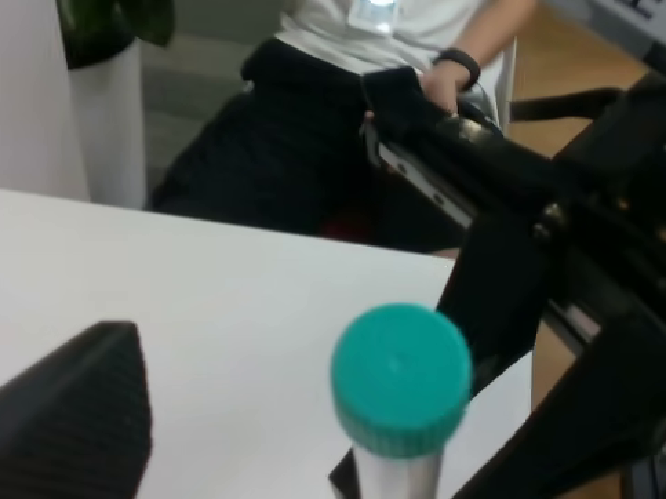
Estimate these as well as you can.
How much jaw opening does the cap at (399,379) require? around 2.0 centimetres
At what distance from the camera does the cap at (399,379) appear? around 12.3 centimetres
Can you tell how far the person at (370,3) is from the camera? around 99.8 centimetres
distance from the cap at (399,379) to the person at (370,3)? around 90.9 centimetres
